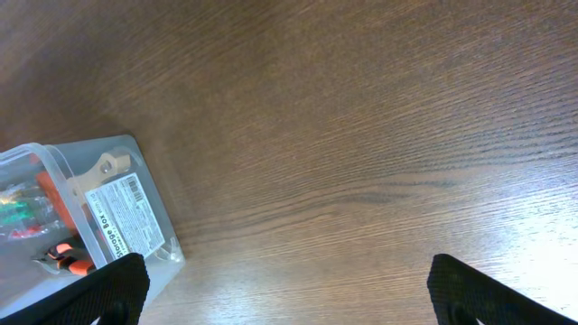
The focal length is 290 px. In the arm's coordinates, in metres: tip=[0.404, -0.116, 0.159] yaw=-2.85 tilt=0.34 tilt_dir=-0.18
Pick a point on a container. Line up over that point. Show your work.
Container: at (136, 171)
Going straight down, the gripper lands at: (347, 152)
Offset right in the picture ≈ -0.213 m
Offset up in the picture ≈ -0.035 m
Picture right, in the arm's axes = (cos(yaw), sin(yaw)) = (cos(-2.85), sin(-2.85)) = (-0.958, -0.287)
Picture up, in the arm's axes = (-sin(yaw), cos(yaw)) = (0.287, -0.958)
Move = offset right * picture right + offset up * picture up = -0.213 * (-0.958, -0.287) + (-0.035) * (0.287, -0.958) = (0.194, 0.095) m
New position = tip + move = (0.404, -0.116) + (0.194, 0.095) = (0.598, -0.021) m
Length of the move = sqrt(0.194^2 + 0.095^2) = 0.216 m
Lined up already (within 0.02 m)? 0.216 >= 0.02, so no
